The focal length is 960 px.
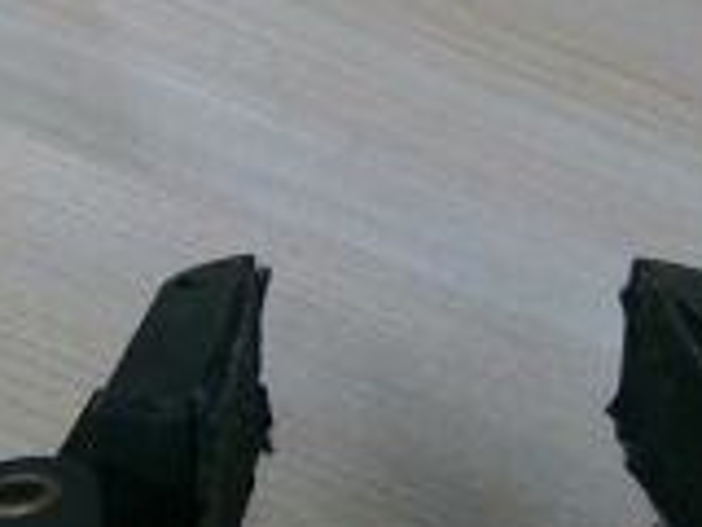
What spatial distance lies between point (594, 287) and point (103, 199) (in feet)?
0.259

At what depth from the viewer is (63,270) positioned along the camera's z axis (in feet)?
0.483

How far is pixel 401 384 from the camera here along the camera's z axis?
14.2 cm

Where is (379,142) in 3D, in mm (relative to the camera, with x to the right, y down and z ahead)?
(5, -20, 159)

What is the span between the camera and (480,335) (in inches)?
5.72

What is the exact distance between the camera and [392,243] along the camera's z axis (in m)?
0.151

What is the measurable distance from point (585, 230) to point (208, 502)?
96 millimetres

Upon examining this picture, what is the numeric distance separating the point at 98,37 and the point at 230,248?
4.7cm

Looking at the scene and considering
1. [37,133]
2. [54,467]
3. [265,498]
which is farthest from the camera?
[37,133]

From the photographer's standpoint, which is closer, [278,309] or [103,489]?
[103,489]

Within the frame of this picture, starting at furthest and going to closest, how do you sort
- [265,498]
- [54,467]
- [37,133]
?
[37,133], [265,498], [54,467]

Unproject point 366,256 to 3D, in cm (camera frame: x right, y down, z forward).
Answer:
(0.2, -0.1, 15.0)

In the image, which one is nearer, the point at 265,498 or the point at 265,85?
the point at 265,498

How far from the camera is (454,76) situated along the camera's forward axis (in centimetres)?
16.5

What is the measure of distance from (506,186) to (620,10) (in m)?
0.043

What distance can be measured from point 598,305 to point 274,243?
52 mm

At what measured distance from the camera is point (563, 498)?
0.445 feet

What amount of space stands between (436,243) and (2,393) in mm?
69

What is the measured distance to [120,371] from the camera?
7.8 centimetres

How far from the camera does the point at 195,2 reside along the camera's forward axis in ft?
0.555

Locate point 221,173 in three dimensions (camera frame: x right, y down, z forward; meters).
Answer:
(-0.021, -0.015, 0.155)

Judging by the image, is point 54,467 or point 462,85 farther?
point 462,85

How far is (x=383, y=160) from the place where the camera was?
15.7cm
